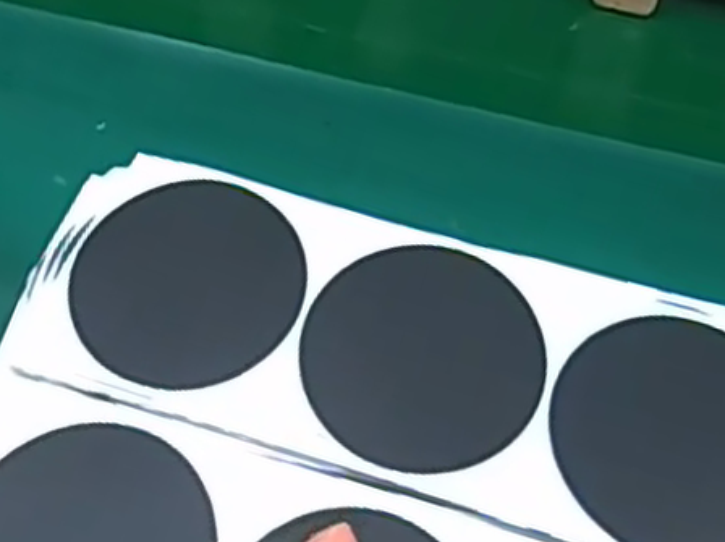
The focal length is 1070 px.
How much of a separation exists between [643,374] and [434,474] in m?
0.091

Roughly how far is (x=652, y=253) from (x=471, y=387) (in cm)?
15.7

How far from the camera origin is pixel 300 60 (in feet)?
2.071

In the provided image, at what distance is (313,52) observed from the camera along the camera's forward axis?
2.062 feet

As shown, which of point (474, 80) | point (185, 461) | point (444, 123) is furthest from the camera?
point (474, 80)

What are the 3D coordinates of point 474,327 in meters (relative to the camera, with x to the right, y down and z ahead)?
(0.045, 0.022, 0.435)

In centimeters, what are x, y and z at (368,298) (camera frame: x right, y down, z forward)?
(0.2, 1.0, 44.0)

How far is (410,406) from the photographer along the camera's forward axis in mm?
419

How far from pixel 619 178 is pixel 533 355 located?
0.144 meters

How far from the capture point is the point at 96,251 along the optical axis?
17.63 inches

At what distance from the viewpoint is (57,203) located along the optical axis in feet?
1.604

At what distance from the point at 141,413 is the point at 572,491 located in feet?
0.534

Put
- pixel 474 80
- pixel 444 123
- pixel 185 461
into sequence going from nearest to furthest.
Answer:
pixel 185 461 < pixel 444 123 < pixel 474 80

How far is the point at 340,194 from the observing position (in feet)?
1.814

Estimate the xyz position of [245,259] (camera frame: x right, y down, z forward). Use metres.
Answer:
(-0.049, -0.005, 0.446)

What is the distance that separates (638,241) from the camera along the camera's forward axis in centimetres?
53.3

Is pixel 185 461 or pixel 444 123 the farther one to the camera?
pixel 444 123

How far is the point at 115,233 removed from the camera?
451 millimetres

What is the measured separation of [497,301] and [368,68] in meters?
0.228

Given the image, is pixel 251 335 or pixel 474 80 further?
pixel 474 80

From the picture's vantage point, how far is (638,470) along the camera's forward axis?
0.406 meters
